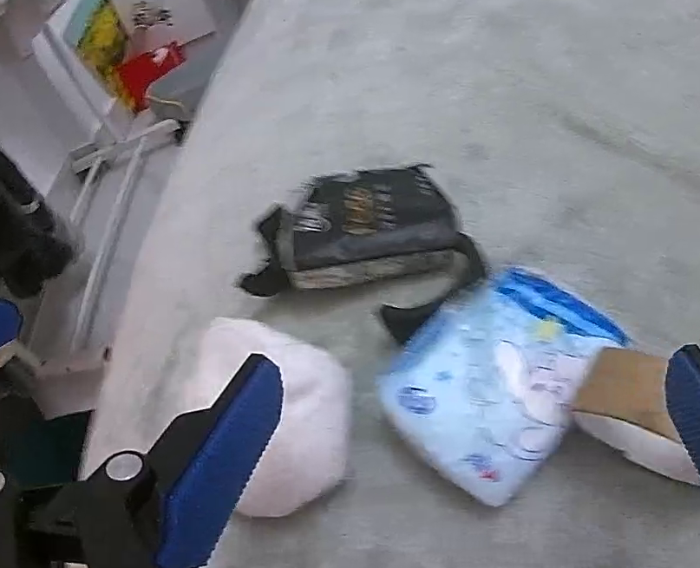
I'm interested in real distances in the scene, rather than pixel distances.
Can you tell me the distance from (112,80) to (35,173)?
15.26 inches

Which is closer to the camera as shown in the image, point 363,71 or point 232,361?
point 232,361

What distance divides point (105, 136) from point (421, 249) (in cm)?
138.2

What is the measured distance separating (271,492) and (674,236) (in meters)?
0.180

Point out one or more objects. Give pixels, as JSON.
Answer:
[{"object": "black curled strip", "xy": [431, 302]}]

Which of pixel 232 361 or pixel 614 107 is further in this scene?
pixel 614 107

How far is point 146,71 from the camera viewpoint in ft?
4.752

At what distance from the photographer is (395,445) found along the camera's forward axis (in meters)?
0.186

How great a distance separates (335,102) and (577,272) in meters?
0.204

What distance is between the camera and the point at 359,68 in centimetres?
34.9

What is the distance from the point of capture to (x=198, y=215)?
0.322 metres

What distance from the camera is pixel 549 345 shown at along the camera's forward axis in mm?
165

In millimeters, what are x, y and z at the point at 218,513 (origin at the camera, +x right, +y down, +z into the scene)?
(-25, 40, 86)

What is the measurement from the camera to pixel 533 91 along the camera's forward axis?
27.1 cm

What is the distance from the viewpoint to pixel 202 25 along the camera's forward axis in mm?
1493

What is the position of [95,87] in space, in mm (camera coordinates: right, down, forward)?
(-733, -499, 1289)

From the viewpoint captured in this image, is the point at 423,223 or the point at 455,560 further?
the point at 423,223

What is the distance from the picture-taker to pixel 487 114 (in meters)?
0.272
